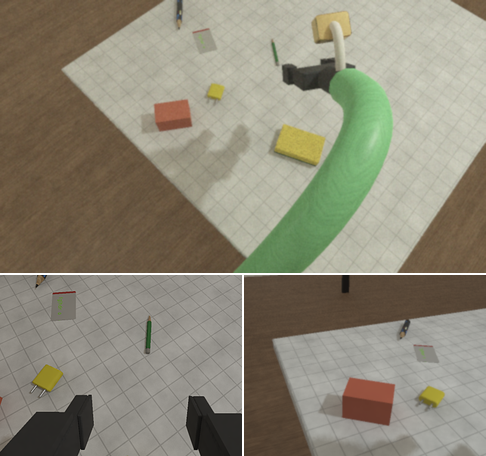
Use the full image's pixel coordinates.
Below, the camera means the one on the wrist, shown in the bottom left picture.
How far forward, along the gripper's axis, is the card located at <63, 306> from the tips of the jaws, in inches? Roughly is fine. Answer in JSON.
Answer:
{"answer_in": 15}
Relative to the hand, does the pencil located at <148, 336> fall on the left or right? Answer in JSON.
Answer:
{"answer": "right"}
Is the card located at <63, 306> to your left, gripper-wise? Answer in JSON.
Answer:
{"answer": true}
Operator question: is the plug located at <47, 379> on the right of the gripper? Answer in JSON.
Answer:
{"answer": false}
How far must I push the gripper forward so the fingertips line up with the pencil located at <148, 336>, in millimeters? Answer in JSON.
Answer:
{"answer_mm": 312}
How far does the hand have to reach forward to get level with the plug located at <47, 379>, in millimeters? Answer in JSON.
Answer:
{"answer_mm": 229}
